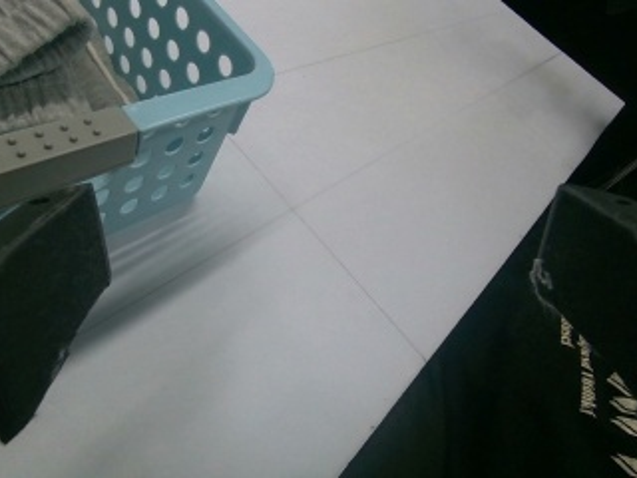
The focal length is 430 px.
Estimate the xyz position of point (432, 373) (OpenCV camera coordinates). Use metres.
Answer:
(0.066, 0.078, 0.254)

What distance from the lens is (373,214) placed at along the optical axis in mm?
267

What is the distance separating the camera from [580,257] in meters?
0.081

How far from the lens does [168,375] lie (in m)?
0.166

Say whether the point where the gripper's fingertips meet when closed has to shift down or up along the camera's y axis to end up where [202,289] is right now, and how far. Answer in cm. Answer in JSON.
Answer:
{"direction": "down", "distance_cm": 2.7}

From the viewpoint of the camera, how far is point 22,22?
15.3 centimetres

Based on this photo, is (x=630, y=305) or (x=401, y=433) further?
(x=401, y=433)

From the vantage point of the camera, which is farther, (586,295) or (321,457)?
(321,457)

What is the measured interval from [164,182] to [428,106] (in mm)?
261

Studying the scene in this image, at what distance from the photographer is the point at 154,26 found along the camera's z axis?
0.615ft

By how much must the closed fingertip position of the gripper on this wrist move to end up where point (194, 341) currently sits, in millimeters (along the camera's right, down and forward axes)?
(-51, 47, 69)

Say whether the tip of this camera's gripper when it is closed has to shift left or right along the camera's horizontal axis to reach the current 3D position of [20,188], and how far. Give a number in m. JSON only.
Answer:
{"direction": "left", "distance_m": 0.072}

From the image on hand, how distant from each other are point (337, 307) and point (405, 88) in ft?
0.745

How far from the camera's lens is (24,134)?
10.2 centimetres

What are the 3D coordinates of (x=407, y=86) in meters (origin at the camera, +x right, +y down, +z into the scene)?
(0.075, -0.130, 0.371)

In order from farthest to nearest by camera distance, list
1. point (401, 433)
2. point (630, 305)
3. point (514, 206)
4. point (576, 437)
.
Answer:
point (514, 206) > point (576, 437) > point (401, 433) > point (630, 305)

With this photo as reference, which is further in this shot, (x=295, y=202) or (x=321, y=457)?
(x=295, y=202)

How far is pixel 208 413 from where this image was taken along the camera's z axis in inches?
6.49

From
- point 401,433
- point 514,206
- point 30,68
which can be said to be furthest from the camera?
point 514,206

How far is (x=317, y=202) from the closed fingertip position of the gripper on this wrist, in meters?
0.145

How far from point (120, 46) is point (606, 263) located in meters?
0.222

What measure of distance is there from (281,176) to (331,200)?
0.033 metres

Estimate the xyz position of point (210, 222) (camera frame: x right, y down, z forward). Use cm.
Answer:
(-5.4, -0.8, 21.2)

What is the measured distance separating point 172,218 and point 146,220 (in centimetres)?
1.2

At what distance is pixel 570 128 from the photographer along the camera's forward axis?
47.2cm

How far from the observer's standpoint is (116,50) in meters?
0.211

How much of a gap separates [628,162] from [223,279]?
1085mm
